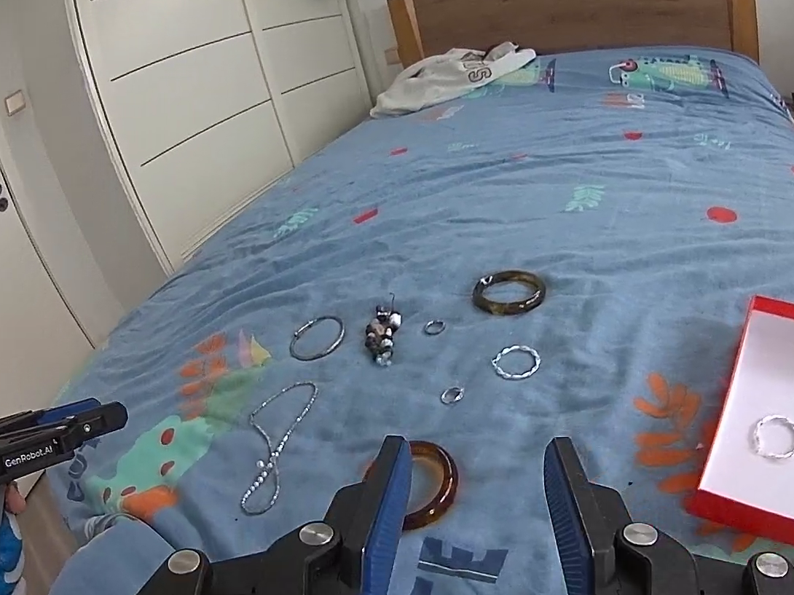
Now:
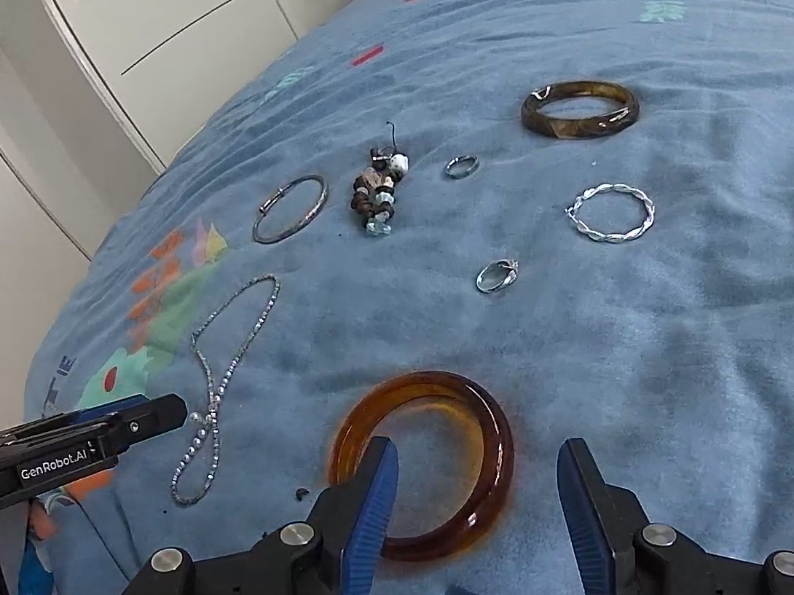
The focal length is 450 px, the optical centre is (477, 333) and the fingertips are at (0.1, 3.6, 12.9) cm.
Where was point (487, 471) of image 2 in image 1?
[445, 486]
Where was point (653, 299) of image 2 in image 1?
[530, 409]
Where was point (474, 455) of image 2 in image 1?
[438, 480]
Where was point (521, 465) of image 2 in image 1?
[461, 483]
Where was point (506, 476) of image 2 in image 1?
[454, 488]
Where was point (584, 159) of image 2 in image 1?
[506, 329]
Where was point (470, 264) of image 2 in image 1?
[438, 387]
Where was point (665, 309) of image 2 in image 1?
[536, 413]
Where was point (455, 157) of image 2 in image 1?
[431, 320]
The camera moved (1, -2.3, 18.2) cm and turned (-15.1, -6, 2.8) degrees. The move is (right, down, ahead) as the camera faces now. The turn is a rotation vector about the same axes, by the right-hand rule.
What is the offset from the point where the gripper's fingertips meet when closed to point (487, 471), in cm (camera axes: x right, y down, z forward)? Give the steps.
Same point in image 1: (445, 486)
Lens distortion: small
With the camera's turn undone = (445, 486) rotated by (15.1, 6, -2.8) degrees = (497, 362)
Parallax in y = 362 − 471 = -109 px
Pixels from centre = 362 − 333 = 29 px
Depth = (focal length × move down − pixels from centre × move ahead) ÷ parallax = (450 × (-2.3) − 29 × 18.2) ÷ (-109) = (-1035 − 527.8) ÷ (-109) = -1562.8 ÷ (-109) = 14.3 cm
Right of the camera = (x − centre x) × depth ÷ focal length = (487 − 477) × 14.3 ÷ 450 = 0.3 cm
Down from the camera = (y − centre y) × depth ÷ focal length = (471 − 333) × 14.3 ÷ 450 = 4.4 cm
Offset = (right, down, depth) − fingertips = (0.3, 4.4, 14.3) − (0.1, 3.6, 12.9) = (0.2, 0.8, 1.4) cm
Between the fingers? maybe
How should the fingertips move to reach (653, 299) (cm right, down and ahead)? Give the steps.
Same point in image 1: (530, 409)
Lens distortion: too large to triangulate
Depth by eye ≈ 16.9 cm
Right of the camera ≈ 7.0 cm
Down from the camera ≈ -1.4 cm
Offset = (right, down, depth) − fingertips = (7.0, -1.4, 16.9) − (0.1, 3.6, 12.9) = (6.9, -5.0, 4.0) cm
Between the fingers? no
